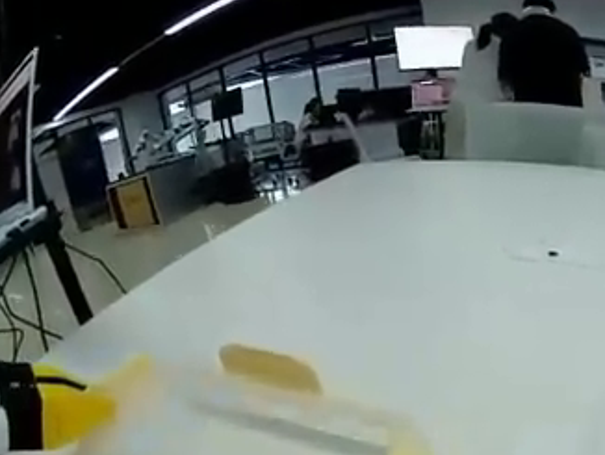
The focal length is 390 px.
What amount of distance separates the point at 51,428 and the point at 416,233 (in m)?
0.427

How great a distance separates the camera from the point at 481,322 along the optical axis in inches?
10.28

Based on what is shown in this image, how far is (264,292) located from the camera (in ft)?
1.269

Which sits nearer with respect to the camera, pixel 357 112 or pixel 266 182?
pixel 357 112

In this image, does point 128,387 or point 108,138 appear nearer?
point 128,387

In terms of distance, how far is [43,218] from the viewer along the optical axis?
0.480 m

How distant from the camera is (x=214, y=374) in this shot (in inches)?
10.42

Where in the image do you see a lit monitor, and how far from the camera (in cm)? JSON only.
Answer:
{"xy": [433, 45], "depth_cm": 228.3}

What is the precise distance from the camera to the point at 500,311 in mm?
270

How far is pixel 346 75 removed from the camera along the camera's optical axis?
449.7 centimetres

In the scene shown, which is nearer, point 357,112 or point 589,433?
point 589,433

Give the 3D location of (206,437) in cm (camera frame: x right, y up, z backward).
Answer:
(-6.2, -12.1, -20.5)

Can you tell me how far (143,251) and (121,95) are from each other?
11.217 feet

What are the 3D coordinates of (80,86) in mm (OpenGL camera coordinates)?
(-3343, 2282, -4943)

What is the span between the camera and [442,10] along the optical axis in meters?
3.432

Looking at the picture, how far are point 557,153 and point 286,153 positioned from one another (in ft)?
12.957

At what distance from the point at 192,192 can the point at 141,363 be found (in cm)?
462.5

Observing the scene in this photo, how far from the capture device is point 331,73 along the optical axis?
180.49 inches
